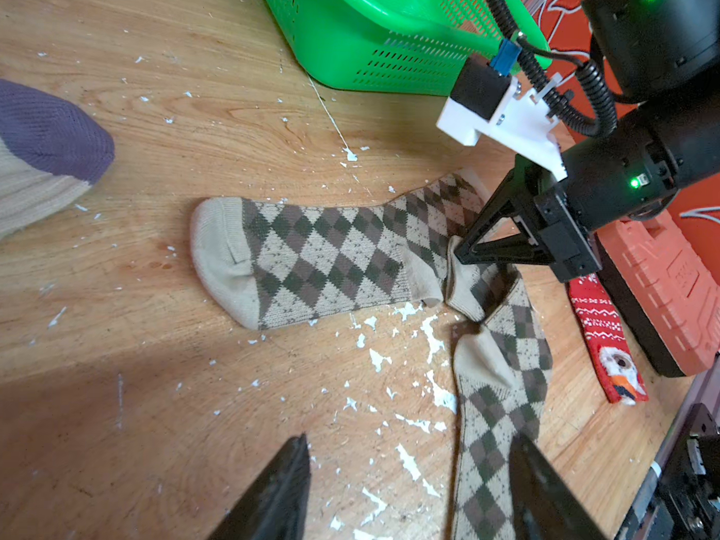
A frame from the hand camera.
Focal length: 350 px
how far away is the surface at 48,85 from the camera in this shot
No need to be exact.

0.21 m

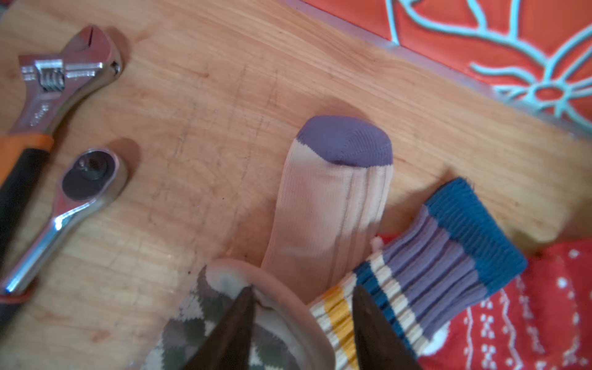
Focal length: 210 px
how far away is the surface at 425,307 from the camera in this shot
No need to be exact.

0.13 m

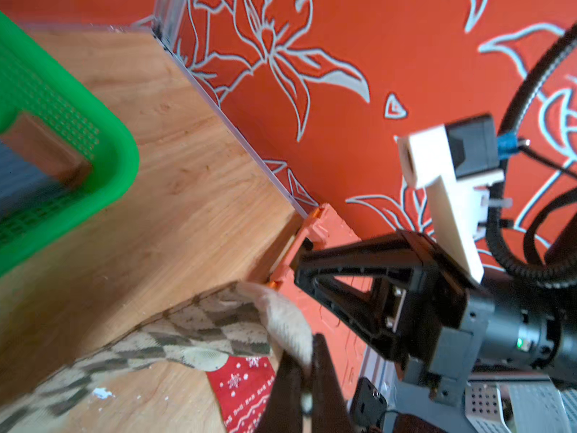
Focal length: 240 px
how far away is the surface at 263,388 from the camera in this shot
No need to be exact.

0.33 m

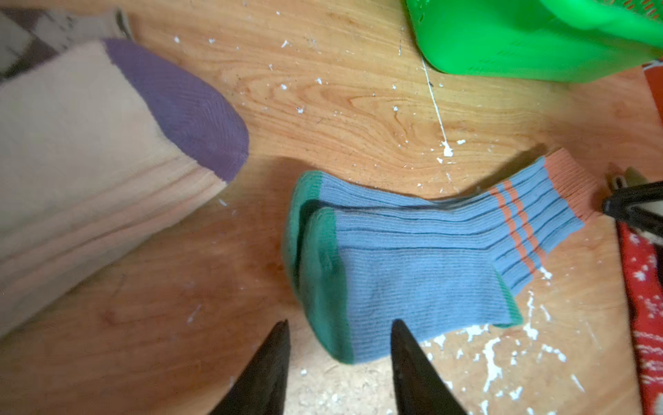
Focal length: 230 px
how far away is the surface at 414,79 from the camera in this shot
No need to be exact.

0.20 m

